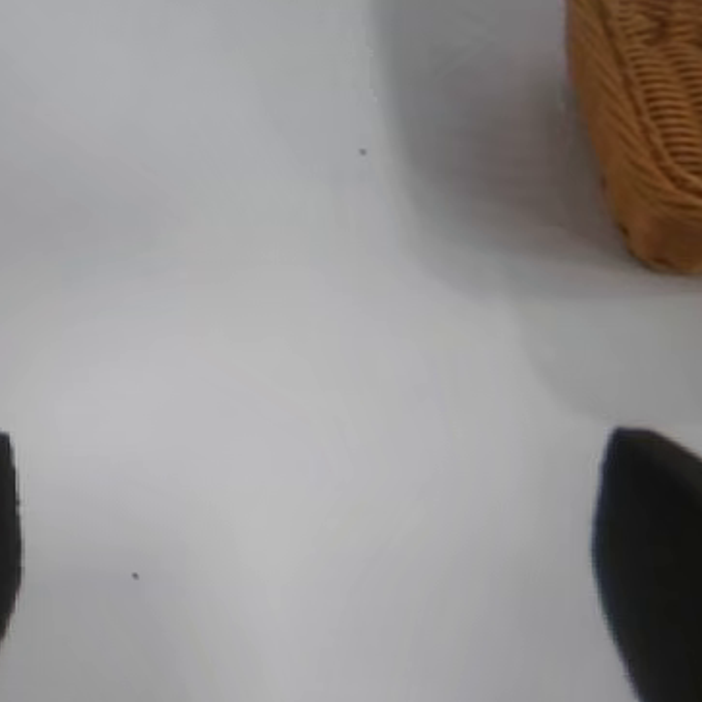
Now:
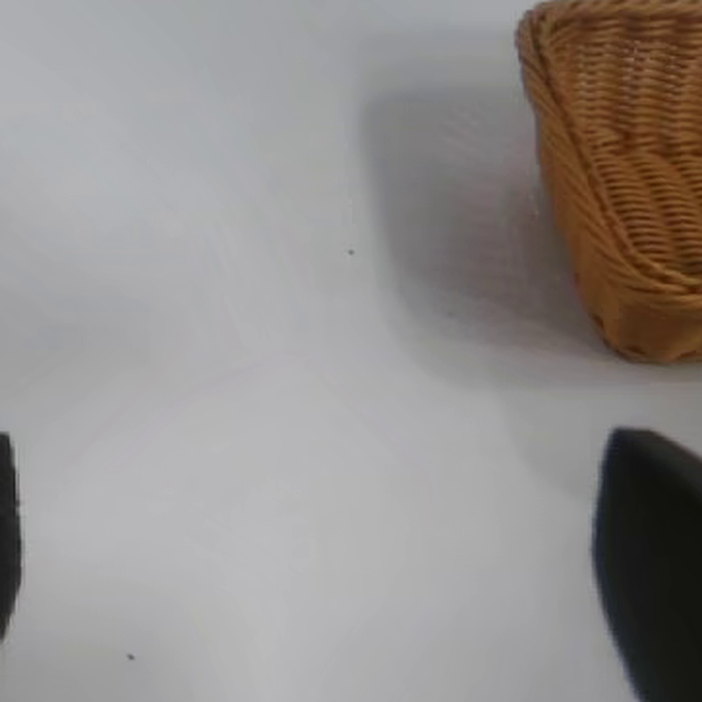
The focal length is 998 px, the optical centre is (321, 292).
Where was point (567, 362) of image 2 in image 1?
[588, 272]
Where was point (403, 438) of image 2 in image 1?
[414, 351]
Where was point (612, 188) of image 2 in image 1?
[643, 82]
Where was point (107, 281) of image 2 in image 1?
[104, 180]
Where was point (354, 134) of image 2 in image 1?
[368, 18]
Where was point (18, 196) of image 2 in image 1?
[8, 85]
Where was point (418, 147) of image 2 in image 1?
[436, 34]
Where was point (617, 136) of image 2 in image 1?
[653, 24]
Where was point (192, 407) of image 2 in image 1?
[195, 317]
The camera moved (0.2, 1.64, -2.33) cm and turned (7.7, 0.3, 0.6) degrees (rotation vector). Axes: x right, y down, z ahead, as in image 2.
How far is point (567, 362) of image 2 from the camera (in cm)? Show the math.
Same point in image 1: (588, 272)
Lens distortion: small
With the camera's turn undone = (588, 272) rotated by (-7.7, -0.3, -0.6) degrees = (585, 404)
Disparity in y = 404 - 362 = 42 px
Pixels from centre = 404 - 292 = 112 px
Depth = (focal length * move down - pixels from centre * move ahead) / disparity = (998 * 1.64 - 112 * (-2.33)) / 42 = (1636.72 - (-260.96)) / 42 = 1897.68 / 42 = 45.2 cm
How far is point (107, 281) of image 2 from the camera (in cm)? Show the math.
Same point in image 1: (104, 180)
Lens distortion: small
With the camera's turn undone = (104, 180) rotated by (-7.7, -0.3, -0.6) degrees = (99, 317)
Disparity in y = 317 - 281 = 36 px
Pixels from centre = 317 - 292 = 25 px
Depth = (focal length * move down - pixels from centre * move ahead) / disparity = (998 * 1.64 - 25 * (-2.33)) / 36 = (1636.72 - (-58.25)) / 36 = 1694.97 / 36 = 47.1 cm
